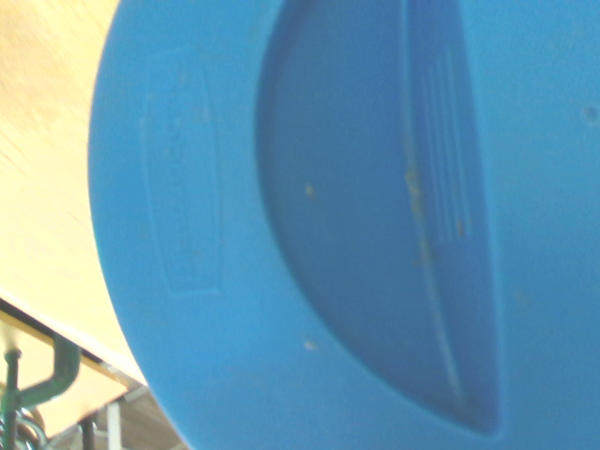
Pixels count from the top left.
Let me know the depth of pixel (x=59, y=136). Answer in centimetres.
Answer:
33 centimetres
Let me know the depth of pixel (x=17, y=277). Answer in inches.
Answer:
16 inches
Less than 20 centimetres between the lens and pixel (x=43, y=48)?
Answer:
no
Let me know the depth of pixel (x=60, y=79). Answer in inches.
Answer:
12 inches
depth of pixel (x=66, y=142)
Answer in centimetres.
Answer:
34 centimetres
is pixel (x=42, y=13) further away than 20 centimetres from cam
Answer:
yes
